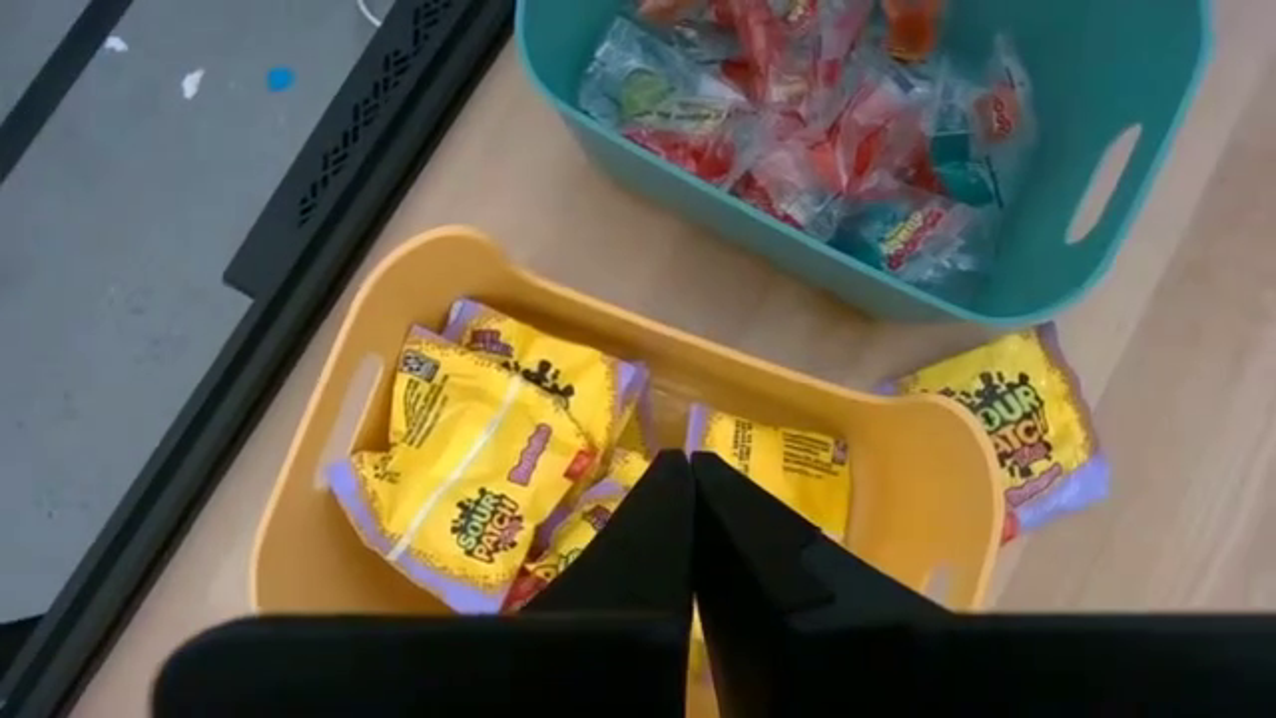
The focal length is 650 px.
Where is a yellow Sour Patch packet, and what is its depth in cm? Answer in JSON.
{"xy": [449, 497], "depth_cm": 21.5}
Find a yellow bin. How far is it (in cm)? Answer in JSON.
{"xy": [924, 531], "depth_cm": 21.6}
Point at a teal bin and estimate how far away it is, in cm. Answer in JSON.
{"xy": [1113, 52], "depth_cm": 23.0}
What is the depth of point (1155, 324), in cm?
26.8
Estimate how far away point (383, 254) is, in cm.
27.7
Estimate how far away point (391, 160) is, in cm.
26.3
